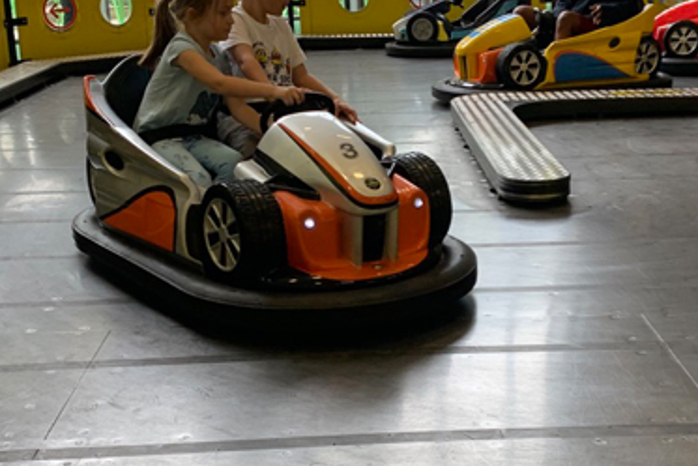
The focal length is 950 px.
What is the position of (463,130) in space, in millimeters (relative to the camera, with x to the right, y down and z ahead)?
(572, -518, 4786)

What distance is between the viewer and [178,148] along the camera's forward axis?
275 cm

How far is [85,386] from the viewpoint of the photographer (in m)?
2.15

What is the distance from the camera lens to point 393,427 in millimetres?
1949

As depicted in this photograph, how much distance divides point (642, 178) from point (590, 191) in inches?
13.6

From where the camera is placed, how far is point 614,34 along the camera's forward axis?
593 centimetres

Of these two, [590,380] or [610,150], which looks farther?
[610,150]

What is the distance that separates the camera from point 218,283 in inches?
95.7

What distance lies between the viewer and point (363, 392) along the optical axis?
2.11m

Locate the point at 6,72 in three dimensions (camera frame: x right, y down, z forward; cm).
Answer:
(-251, -118, 691)

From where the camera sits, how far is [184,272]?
254cm

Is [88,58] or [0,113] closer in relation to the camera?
[0,113]

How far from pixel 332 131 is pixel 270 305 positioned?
0.49m

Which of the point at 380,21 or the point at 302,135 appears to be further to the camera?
the point at 380,21

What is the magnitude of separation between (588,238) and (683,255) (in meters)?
0.32

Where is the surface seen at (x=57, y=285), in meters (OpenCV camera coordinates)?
(-0.86, 0.15, 2.79)

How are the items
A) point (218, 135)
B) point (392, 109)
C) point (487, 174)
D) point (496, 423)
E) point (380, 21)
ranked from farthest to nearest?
1. point (380, 21)
2. point (392, 109)
3. point (487, 174)
4. point (218, 135)
5. point (496, 423)

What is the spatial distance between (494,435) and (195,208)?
1032 mm

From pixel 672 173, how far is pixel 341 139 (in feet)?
7.15

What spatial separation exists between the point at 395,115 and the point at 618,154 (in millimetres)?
1444

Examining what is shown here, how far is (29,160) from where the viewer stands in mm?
4491

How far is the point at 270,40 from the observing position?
301 centimetres

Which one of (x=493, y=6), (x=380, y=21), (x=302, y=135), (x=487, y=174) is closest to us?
(x=302, y=135)
